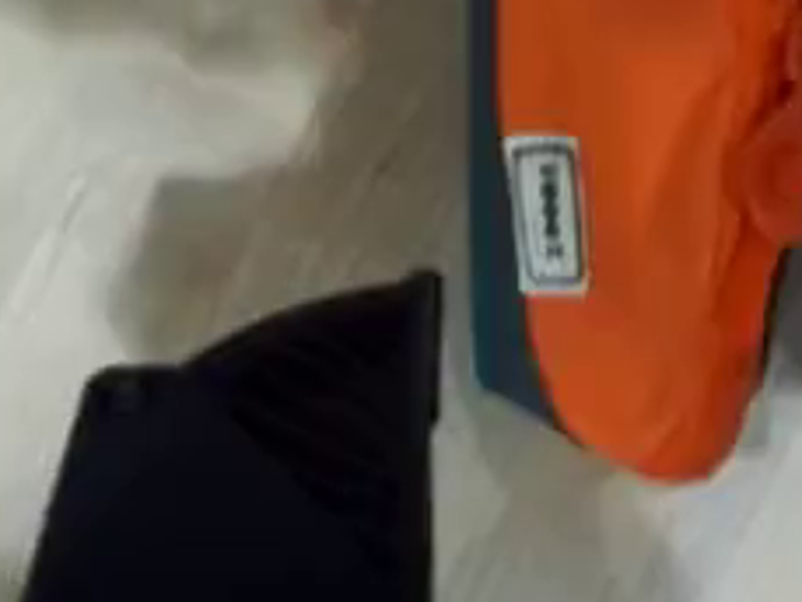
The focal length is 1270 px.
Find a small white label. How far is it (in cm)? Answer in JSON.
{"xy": [537, 152], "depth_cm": 29.5}
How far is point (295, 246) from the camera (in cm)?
33.3
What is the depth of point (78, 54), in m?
0.32
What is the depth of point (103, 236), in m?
0.33
